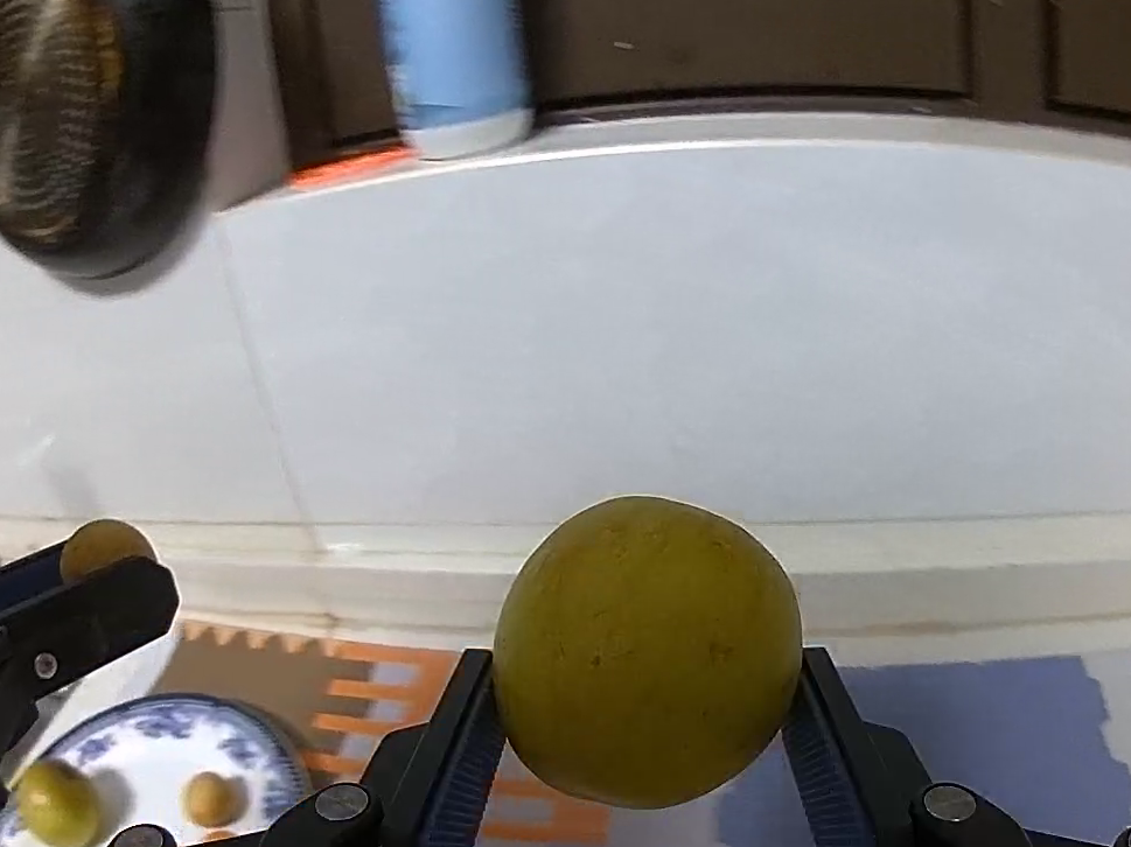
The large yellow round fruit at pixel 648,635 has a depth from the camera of 9.6cm.
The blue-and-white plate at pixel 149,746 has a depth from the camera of 30.7cm.
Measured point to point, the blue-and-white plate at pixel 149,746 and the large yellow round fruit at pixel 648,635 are 36.8cm apart.
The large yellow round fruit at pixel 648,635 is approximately 4.6cm in width.
